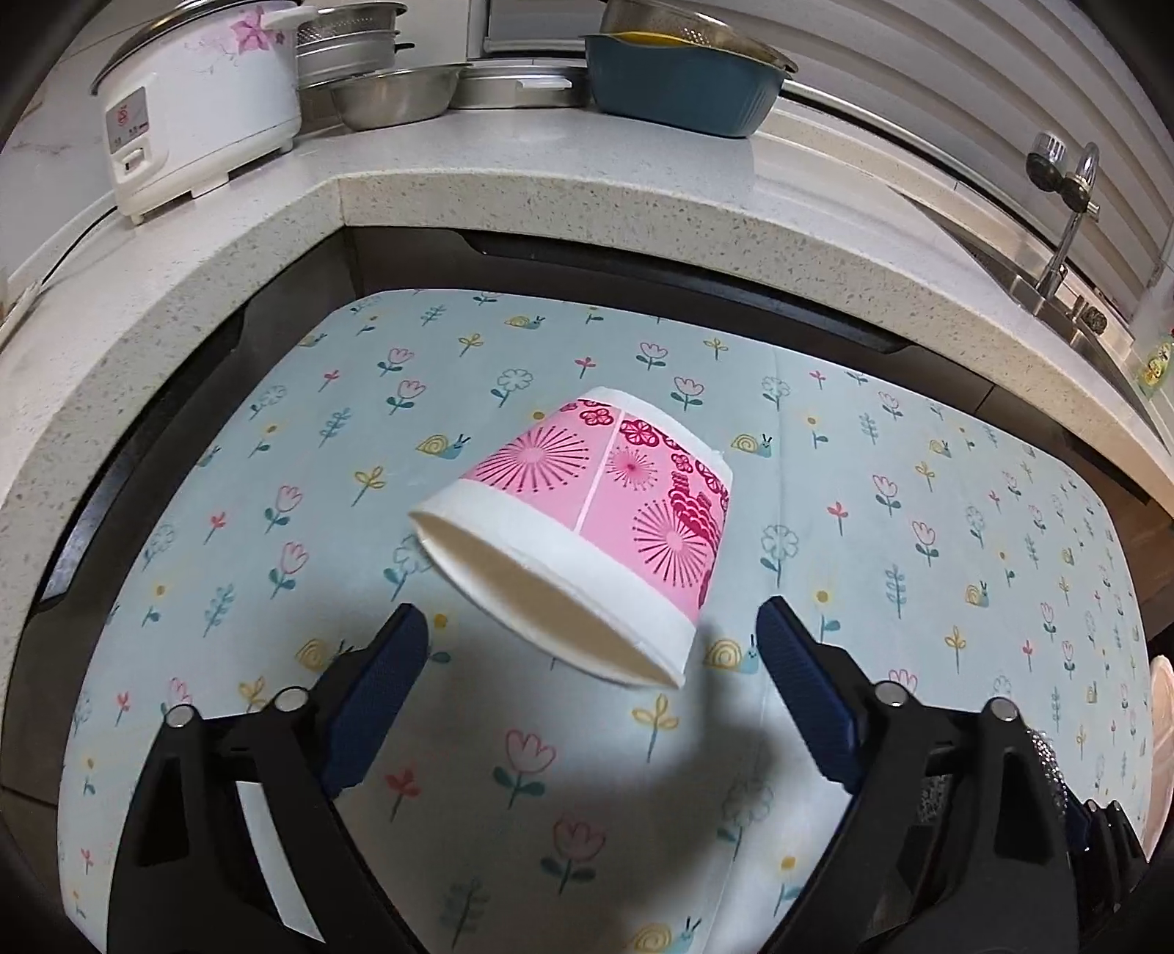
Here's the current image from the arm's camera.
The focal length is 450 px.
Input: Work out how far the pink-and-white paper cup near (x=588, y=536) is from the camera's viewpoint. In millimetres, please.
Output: The camera is 113 millimetres from the pink-and-white paper cup near (x=588, y=536).
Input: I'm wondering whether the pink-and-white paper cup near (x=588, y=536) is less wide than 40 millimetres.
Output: No
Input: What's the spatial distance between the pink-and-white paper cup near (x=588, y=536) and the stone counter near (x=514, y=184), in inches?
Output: My estimate is 8.4 inches.
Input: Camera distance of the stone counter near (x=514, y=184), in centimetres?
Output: About 21.7 centimetres.
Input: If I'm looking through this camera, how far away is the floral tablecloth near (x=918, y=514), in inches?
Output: That's 6.9 inches.
